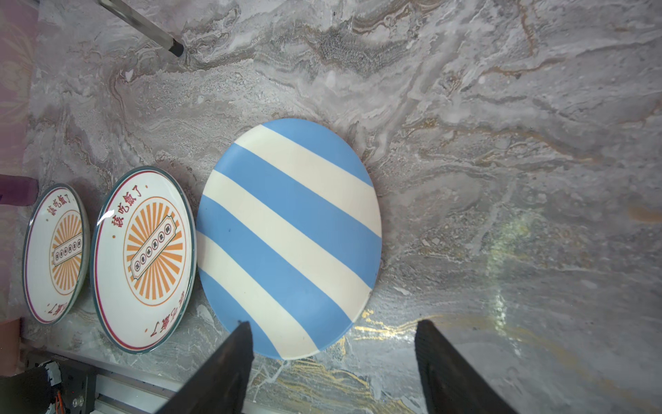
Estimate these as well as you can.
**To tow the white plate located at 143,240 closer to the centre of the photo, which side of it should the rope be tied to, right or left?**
Right

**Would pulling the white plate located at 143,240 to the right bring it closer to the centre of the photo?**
Yes

